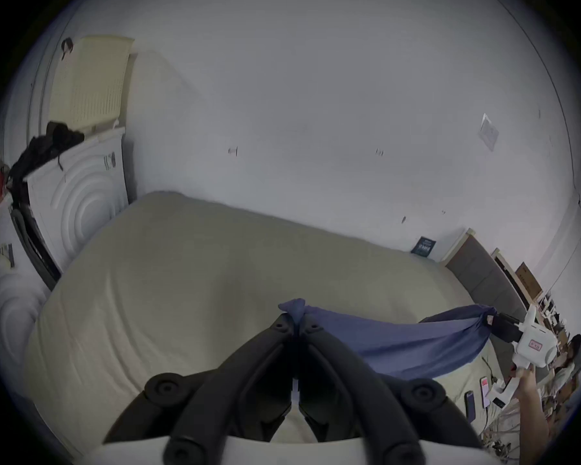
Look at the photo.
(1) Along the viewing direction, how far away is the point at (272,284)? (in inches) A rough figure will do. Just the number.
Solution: 22
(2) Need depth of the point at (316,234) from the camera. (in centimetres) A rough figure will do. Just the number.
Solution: 88
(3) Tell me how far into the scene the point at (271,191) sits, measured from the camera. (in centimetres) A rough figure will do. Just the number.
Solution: 88
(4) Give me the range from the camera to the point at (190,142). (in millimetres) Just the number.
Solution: 740
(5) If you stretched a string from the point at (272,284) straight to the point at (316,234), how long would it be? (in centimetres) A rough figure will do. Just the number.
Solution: 40
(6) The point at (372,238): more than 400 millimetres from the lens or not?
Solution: yes
